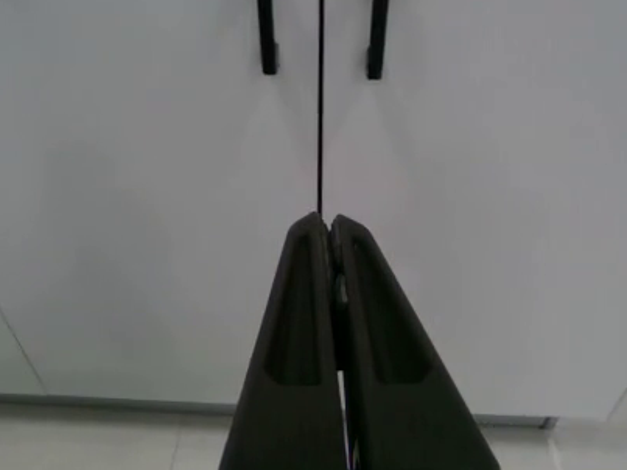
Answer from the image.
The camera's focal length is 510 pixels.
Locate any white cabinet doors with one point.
(109, 167)
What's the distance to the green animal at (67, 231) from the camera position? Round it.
I can't spot any green animal.
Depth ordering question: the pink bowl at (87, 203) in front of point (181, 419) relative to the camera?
I can't answer that: there isn't a pink bowl in the photo.
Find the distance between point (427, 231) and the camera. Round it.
approximately 47 cm
